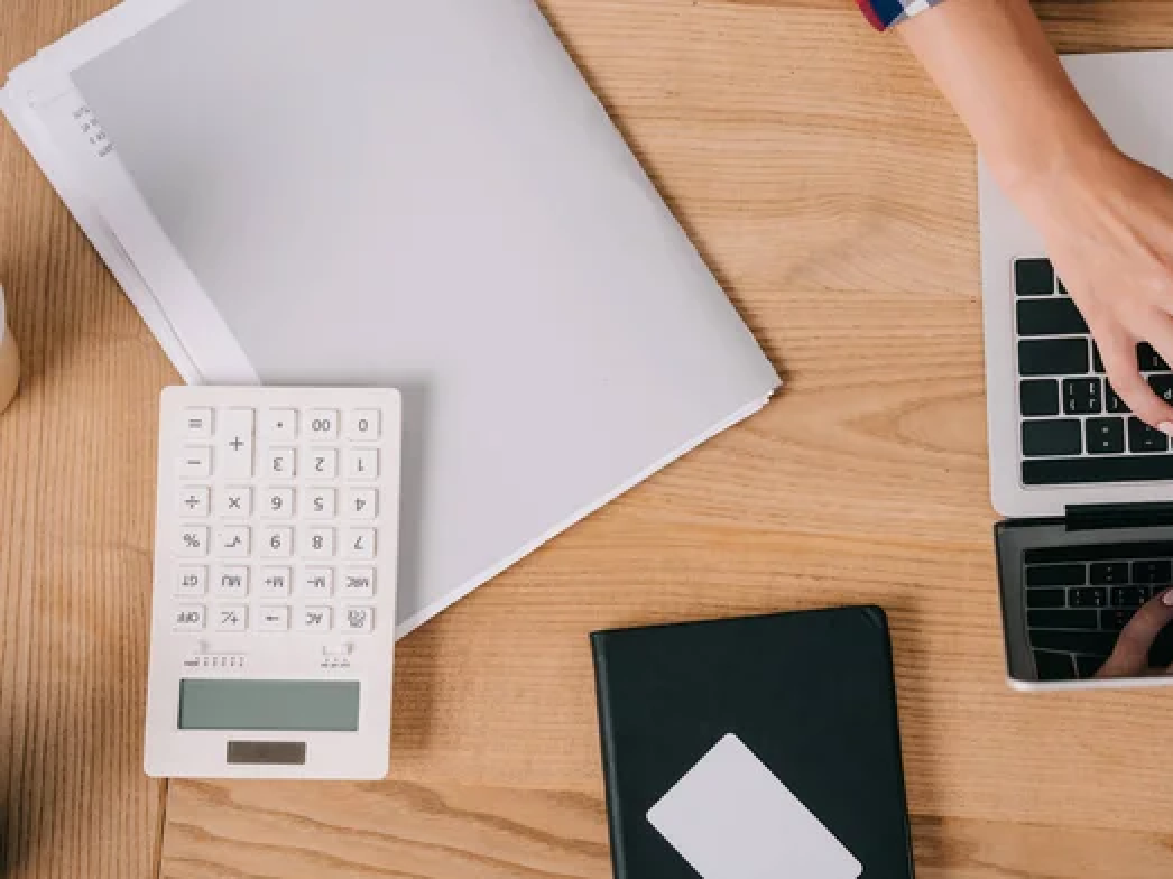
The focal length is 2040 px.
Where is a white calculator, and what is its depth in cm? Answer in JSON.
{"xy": [272, 584], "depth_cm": 94.8}
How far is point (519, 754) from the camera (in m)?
0.968
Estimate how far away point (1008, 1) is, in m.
0.965
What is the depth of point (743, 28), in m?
0.997
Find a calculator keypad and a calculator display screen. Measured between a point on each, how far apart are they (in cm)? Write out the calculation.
Calculator keypad: at (279, 521), depth: about 95.0 cm
Calculator display screen: at (268, 705), depth: about 94.5 cm
Difference across the image: about 8.5 cm
Depth difference = 95.0 - 94.5 = 0.5 cm
Total distance = sqrt(difference across the image^2 + depth difference^2) = sqrt(8.5^2 + 0.5^2) = 8.5 cm
